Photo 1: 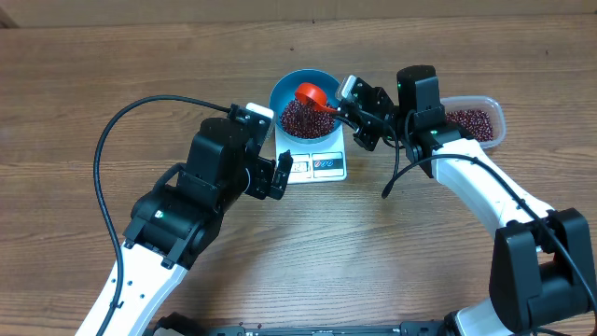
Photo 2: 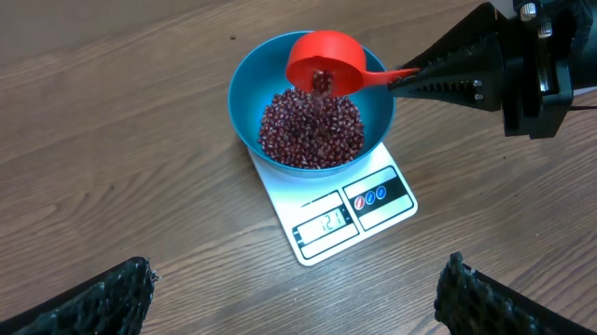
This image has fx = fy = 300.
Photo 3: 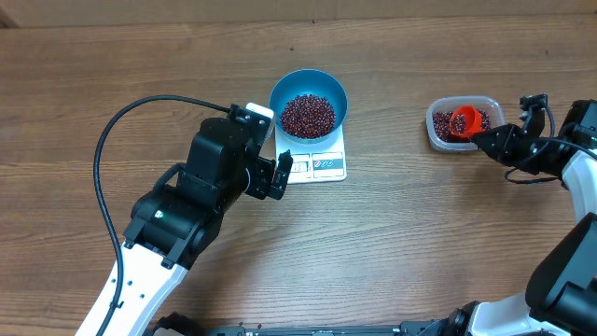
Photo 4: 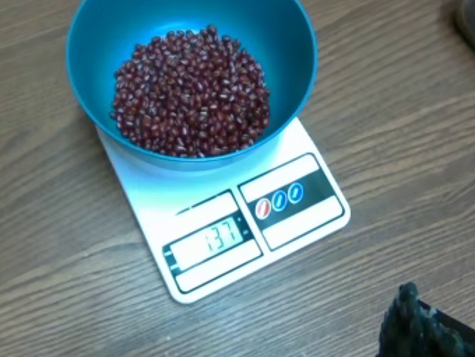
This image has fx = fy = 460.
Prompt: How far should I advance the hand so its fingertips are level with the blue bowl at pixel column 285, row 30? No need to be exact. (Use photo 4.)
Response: 11 in

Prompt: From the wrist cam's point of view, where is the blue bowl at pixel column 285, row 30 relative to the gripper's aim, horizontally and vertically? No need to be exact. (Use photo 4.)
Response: 3 in to the right, 0 in up

